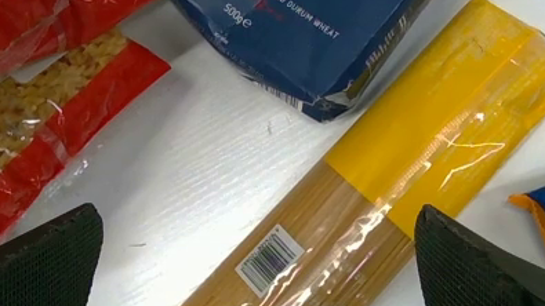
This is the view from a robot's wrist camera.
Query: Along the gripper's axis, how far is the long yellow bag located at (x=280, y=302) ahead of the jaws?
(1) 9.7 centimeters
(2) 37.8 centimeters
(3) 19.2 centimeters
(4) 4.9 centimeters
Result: (4) 4.9 centimeters
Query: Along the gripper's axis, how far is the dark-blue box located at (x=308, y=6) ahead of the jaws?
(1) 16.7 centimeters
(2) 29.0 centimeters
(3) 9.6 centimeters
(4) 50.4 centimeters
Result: (1) 16.7 centimeters
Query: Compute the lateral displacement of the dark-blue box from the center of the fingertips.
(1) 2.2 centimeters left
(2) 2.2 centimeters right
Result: (2) 2.2 centimeters right
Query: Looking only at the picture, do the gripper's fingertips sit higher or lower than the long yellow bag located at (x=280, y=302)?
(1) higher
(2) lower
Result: (1) higher
